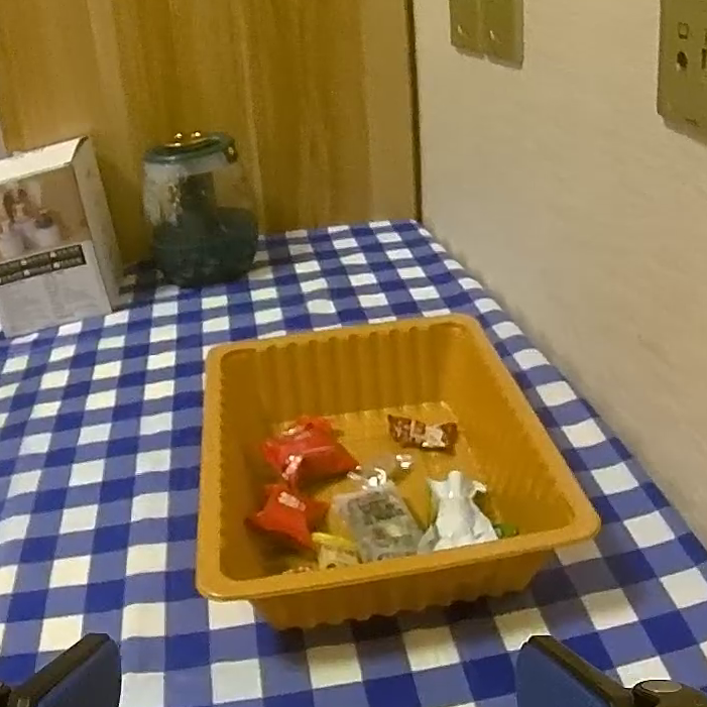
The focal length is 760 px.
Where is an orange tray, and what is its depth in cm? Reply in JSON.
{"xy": [435, 371], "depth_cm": 59.6}
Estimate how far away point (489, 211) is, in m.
0.726
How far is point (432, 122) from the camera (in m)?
0.834
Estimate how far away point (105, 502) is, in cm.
54.7
